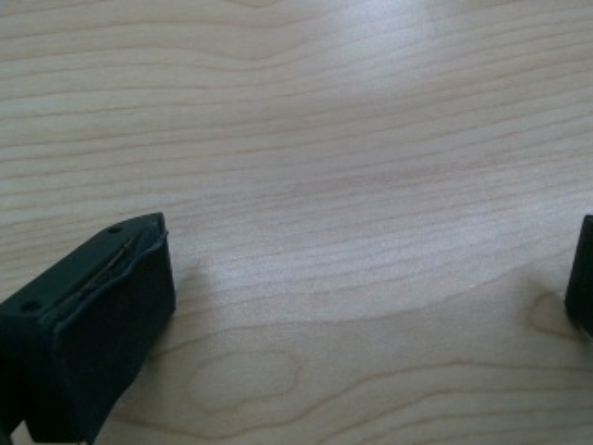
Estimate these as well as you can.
point <462, 260> range from camera (millimetres) = 101
point <499, 221> distance to camera (millimetres) = 105
excess range of point <19, 141> relative to point <514, 419> (millimetres) = 43
nearer item, point <141, 390> vs point <310, 106> = point <141, 390>
point <514, 419> distance from point <462, 260> (millimetres) = 38
depth of point <406, 21> (millimetres) = 138
